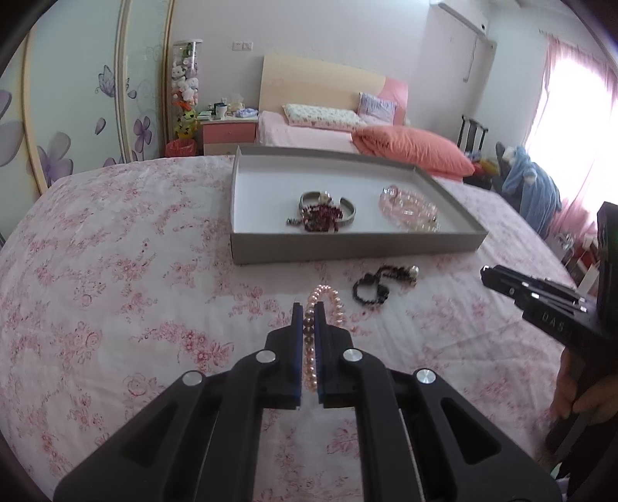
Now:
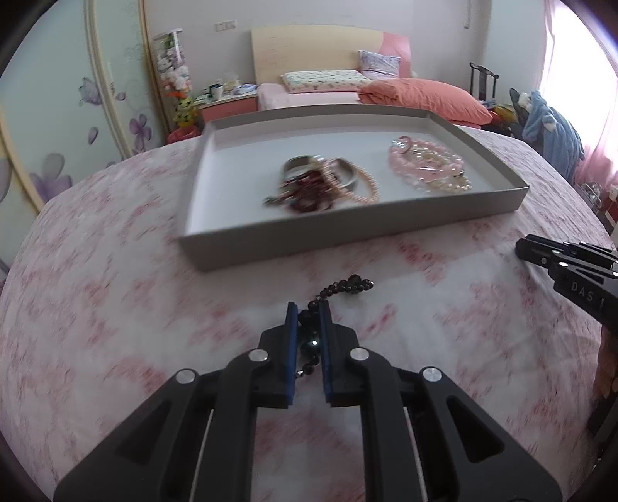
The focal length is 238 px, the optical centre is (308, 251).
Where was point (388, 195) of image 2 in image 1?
[378, 229]
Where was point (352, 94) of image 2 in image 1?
[346, 134]
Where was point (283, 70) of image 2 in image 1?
[285, 100]
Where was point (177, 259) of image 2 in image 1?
[215, 252]
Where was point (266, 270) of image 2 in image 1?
[290, 269]
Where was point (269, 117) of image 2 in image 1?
[283, 153]
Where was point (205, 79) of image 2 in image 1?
[211, 95]
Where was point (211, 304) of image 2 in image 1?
[248, 288]
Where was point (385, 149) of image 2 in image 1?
[377, 194]
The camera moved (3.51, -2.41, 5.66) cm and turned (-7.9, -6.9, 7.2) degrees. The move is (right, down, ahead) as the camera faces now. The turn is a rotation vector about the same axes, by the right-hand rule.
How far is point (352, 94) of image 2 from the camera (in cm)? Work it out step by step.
Same point in image 1: (346, 134)
Lens distortion: too large to triangulate
Depth ~ 137.8 cm
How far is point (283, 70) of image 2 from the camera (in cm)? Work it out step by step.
Same point in image 1: (285, 100)
Lens distortion: too large to triangulate
Depth ~ 155.2 cm
